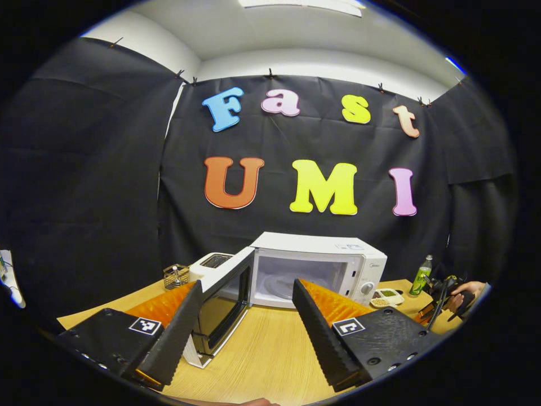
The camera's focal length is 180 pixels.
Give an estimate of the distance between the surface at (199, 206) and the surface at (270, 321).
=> 723 mm
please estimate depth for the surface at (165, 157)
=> 934 mm
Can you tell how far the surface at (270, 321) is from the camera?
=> 421 mm
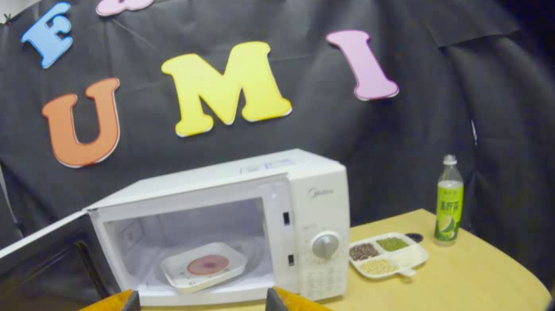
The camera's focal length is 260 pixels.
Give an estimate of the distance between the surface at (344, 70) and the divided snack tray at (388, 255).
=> 623 mm
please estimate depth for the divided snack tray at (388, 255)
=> 510 mm
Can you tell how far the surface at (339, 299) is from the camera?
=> 391 mm
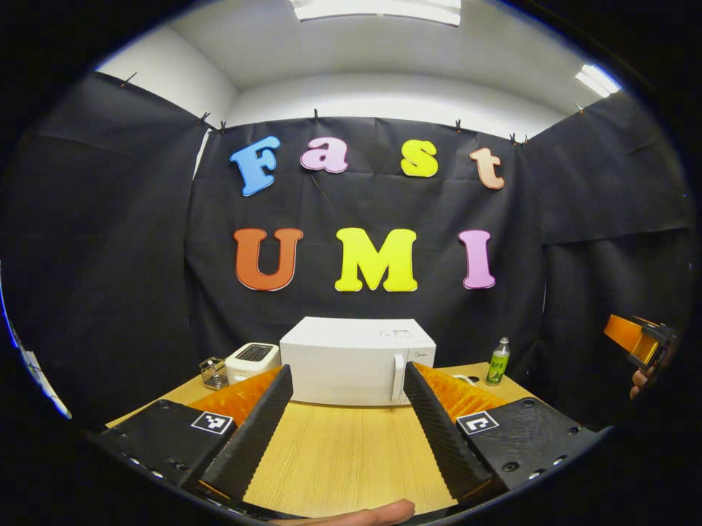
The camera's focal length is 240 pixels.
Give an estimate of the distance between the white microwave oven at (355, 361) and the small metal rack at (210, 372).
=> 477 mm
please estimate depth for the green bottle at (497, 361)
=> 611 mm
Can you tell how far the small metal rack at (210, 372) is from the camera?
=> 573 mm
